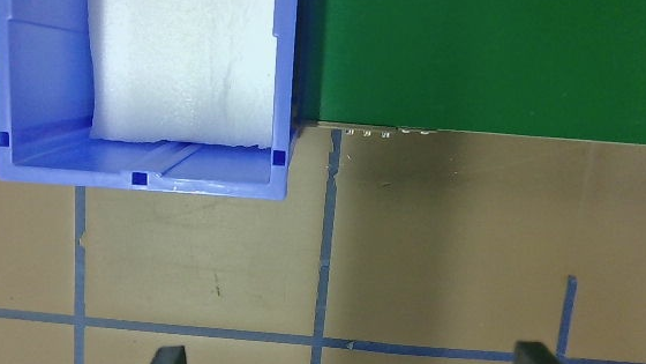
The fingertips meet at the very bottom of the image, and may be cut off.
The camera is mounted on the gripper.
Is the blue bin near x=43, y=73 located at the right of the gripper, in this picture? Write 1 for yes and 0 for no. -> 0
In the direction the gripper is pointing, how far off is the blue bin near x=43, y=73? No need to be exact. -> 25 centimetres
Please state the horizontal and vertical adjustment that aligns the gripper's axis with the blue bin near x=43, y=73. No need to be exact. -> left by 21 centimetres, up by 10 centimetres
